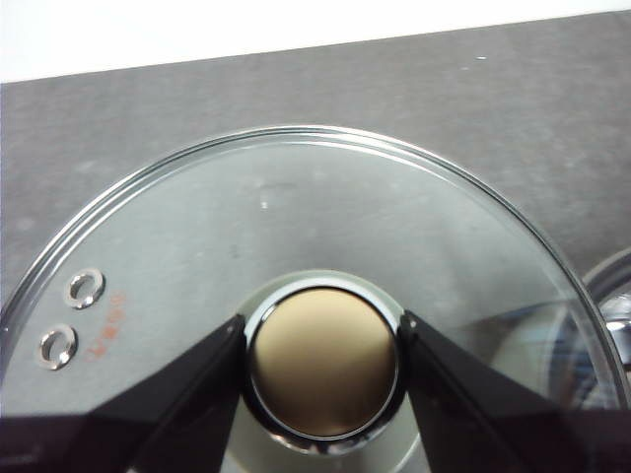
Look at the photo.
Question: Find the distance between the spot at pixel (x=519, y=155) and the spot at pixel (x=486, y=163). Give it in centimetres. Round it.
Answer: about 4 cm

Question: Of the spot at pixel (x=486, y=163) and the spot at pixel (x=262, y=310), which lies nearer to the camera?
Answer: the spot at pixel (x=262, y=310)

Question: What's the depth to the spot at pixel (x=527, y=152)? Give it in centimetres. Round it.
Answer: about 48 cm

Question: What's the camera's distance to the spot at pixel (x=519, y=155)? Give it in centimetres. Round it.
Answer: about 48 cm

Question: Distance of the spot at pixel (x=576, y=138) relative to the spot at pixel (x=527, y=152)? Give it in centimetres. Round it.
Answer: about 6 cm

